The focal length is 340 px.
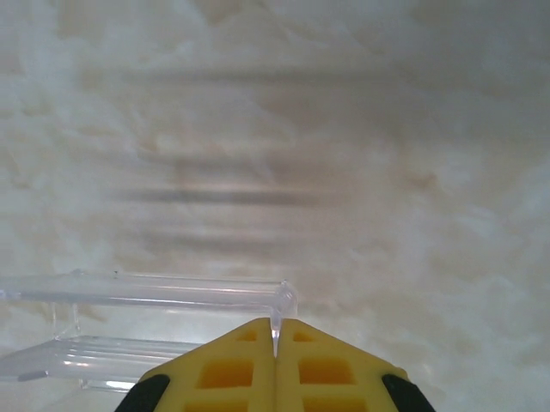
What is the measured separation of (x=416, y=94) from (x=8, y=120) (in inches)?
9.28

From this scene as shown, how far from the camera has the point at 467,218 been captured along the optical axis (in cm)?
17.8

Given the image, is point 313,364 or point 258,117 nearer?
point 313,364

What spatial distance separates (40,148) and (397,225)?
213 millimetres

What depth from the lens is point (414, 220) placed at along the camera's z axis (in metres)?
0.182

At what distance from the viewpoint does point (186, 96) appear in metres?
0.188

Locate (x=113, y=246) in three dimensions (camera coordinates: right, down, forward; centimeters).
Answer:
(-9.8, 2.2, 20.3)

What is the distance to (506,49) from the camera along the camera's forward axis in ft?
0.549

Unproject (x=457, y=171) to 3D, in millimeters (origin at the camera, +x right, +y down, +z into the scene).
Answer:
(96, -20, 176)

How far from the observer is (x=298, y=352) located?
72 millimetres

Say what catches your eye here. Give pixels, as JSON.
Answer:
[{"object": "clear box", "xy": [147, 291]}]

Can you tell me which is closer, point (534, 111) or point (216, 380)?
point (216, 380)

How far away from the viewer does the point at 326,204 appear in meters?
0.186

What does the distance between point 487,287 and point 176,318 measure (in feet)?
0.582

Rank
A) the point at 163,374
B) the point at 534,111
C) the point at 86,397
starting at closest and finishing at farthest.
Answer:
1. the point at 163,374
2. the point at 534,111
3. the point at 86,397

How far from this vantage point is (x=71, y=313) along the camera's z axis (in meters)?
0.211

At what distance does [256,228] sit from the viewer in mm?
192

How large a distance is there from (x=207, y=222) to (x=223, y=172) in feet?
0.099
